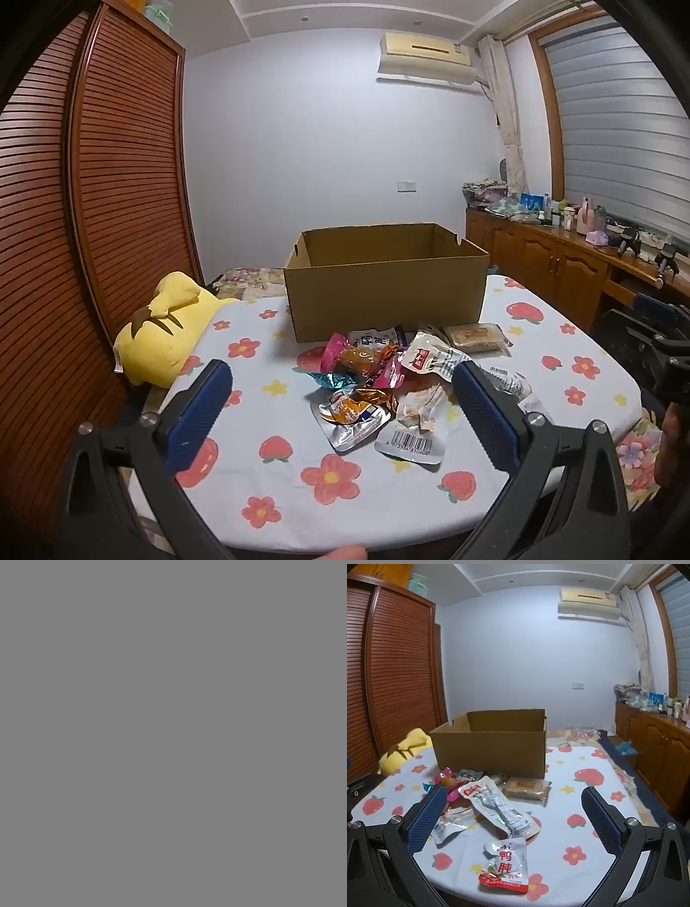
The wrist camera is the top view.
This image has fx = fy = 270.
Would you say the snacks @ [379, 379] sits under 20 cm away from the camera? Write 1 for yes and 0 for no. 0
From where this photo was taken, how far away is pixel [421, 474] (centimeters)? Pixel [421, 474] sits about 18.8 cm away.
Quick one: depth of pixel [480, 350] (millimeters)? About 331 mm.
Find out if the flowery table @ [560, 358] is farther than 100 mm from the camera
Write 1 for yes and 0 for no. 1
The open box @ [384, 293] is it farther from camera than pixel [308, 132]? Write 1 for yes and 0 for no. 0
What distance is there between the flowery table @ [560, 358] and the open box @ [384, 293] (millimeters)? I get 296 mm.
